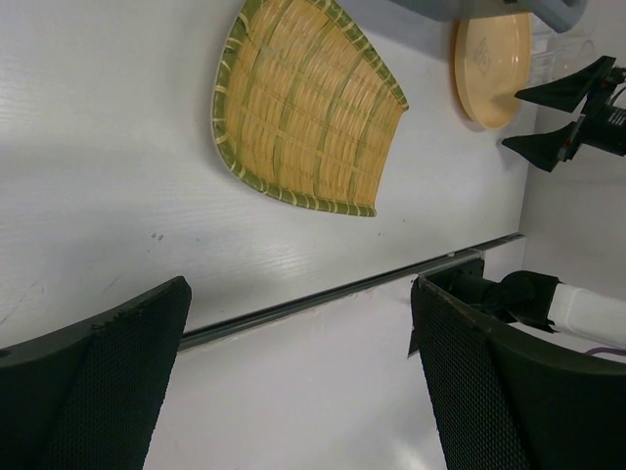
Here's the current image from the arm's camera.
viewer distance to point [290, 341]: 15.3 in
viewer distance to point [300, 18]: 11.9 in
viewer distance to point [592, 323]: 17.6 in
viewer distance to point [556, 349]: 3.2 in
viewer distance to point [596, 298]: 18.0 in
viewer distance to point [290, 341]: 15.2 in
